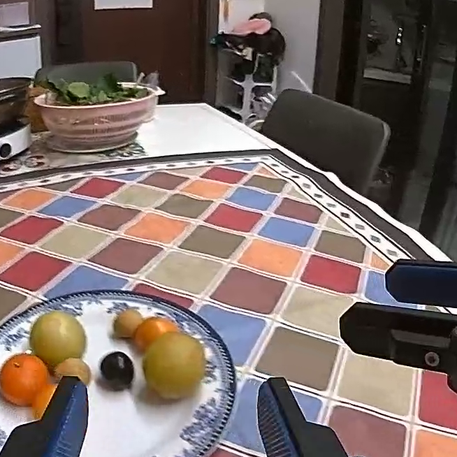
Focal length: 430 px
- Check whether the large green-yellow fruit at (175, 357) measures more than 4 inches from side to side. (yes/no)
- no
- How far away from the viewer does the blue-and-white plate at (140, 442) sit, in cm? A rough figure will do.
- 29 centimetres
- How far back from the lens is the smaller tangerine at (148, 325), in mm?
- 353 millimetres
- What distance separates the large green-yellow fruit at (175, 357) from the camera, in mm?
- 303 millimetres
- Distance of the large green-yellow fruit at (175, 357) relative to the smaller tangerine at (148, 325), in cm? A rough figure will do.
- 6 centimetres
